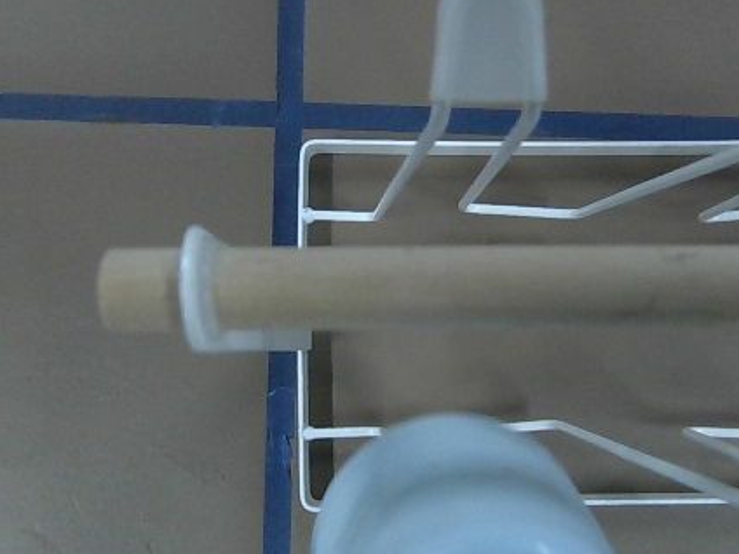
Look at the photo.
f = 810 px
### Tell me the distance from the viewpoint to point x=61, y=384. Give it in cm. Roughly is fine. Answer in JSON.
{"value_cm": 30}

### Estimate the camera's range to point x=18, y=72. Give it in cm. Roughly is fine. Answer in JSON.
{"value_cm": 31}

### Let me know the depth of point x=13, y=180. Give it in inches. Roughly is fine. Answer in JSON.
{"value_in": 12}

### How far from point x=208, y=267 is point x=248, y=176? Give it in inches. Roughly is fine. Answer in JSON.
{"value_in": 7}

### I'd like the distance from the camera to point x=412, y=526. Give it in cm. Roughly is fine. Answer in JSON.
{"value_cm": 15}

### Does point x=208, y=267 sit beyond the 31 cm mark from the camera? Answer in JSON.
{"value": false}

